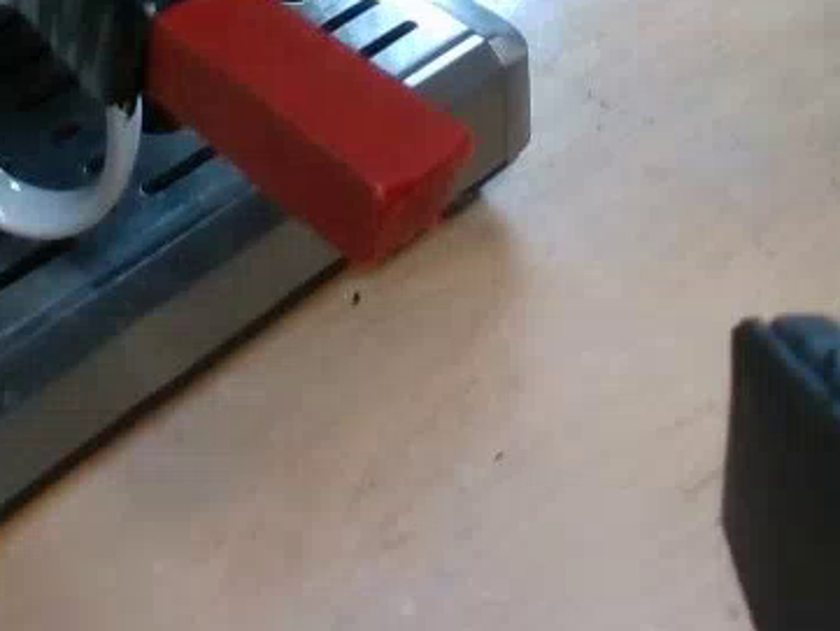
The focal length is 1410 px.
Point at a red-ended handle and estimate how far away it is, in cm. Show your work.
Pixel: (333, 138)
Edge pixels: (155, 24), (438, 212)
Span in pixels = sqrt((438 - 155)^2 + (212 - 24)^2) = 340 px
Real span ≈ 4.8 cm
Depth = focal length * real span / span in pixels = 1410 * 4.8 / 340 = 19.9 cm
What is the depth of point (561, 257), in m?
0.447
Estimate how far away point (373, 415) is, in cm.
39.2
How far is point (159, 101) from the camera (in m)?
0.210
